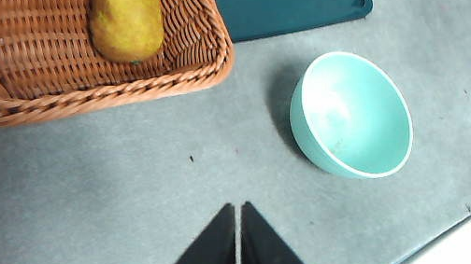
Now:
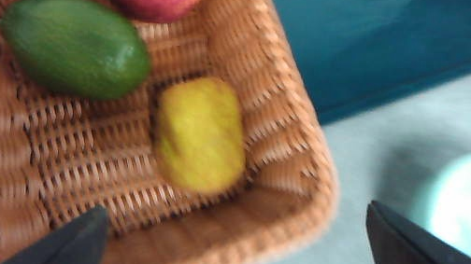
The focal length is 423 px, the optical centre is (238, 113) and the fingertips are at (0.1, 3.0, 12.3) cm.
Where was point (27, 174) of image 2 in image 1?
out of view
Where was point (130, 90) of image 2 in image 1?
out of view
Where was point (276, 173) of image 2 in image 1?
[188, 52]
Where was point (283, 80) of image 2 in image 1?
out of view
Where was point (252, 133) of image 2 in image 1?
[169, 30]
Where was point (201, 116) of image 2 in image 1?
out of view
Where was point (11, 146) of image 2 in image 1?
out of view
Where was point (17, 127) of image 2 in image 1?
out of view
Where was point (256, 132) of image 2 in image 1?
[172, 28]
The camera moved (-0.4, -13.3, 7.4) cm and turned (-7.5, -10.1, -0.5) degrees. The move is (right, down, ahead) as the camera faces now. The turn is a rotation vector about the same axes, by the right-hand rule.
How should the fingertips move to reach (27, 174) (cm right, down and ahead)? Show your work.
In image 1: out of view, so can't triangulate
Depth by eye ≈ 24.9 cm
Right of the camera = (x - centre x) × depth / focal length = (27 - 238) × 24.9 / 423 = -12.4 cm
Down from the camera = (y - centre y) × depth / focal length = (174 - 113) × 24.9 / 423 = 3.6 cm
Offset = (right, down, depth) - fingertips = (-12.4, 3.6, 24.9) - (0.1, 3.0, 12.3) = (-12.5, 0.6, 12.6) cm
Is that point where the fingertips would close? no
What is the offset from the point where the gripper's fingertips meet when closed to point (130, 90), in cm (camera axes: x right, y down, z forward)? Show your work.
In image 1: out of view, so can't triangulate
Depth by eye ≈ 25.3 cm
Right of the camera = (x - centre x) × depth / focal length = (130 - 238) × 25.3 / 423 = -6.5 cm
Down from the camera = (y - centre y) × depth / focal length = (90 - 113) × 25.3 / 423 = -1.4 cm
Offset = (right, down, depth) - fingertips = (-6.5, -1.4, 25.3) - (0.1, 3.0, 12.3) = (-6.6, -4.4, 13.0) cm
Is that point where the fingertips would close? no
